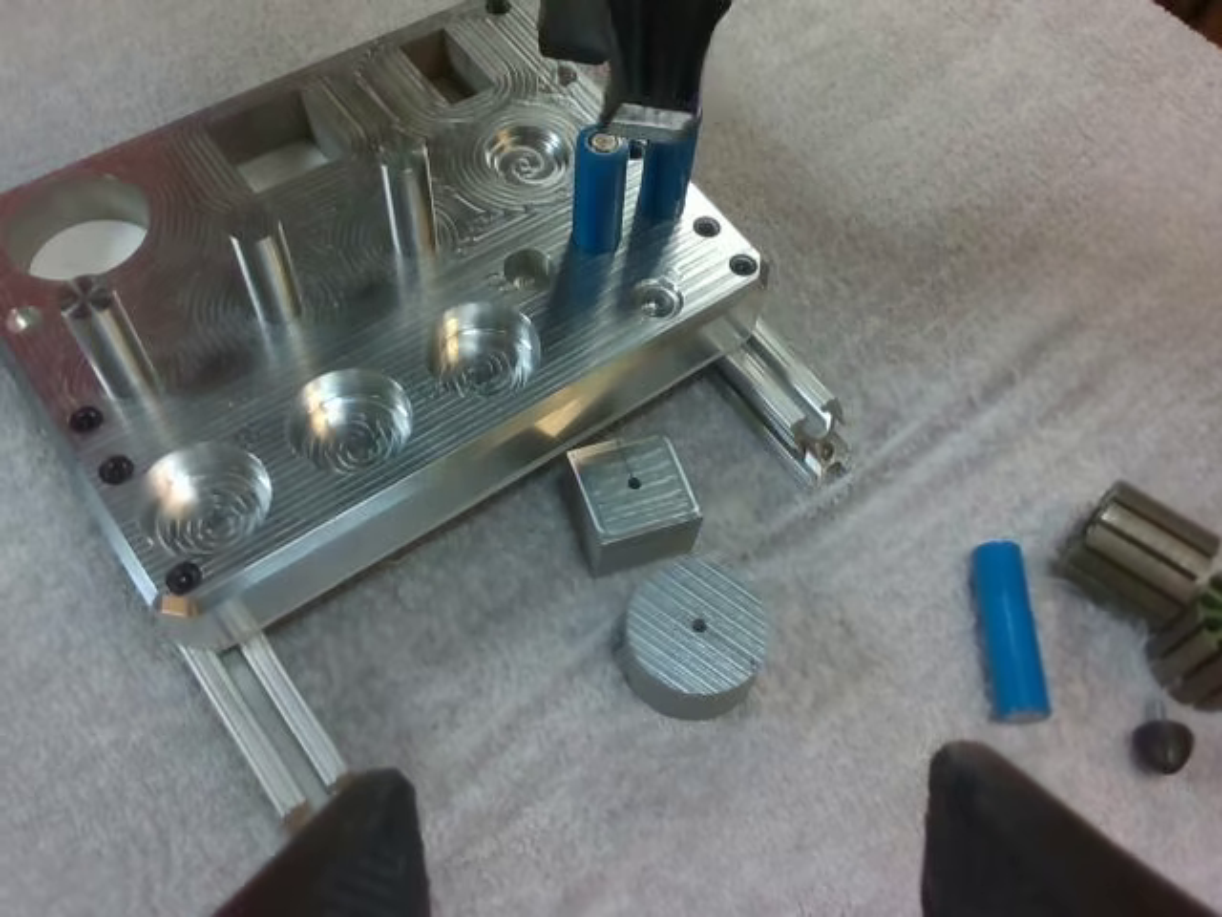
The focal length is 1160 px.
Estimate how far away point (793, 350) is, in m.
0.464
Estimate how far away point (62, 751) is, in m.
0.385
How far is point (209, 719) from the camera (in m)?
0.394
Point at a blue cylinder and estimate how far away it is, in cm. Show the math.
Location: (999, 577)
Opposite edges: (992, 544), (1024, 721)
Span in pixels = √((1024 − 992)² + (721 − 544)²) = 180 px
Physical span ≈ 6.5 cm
Depth = focal length × physical span ÷ span in pixels = 1160 × 6.5 ÷ 180 = 41.9 cm
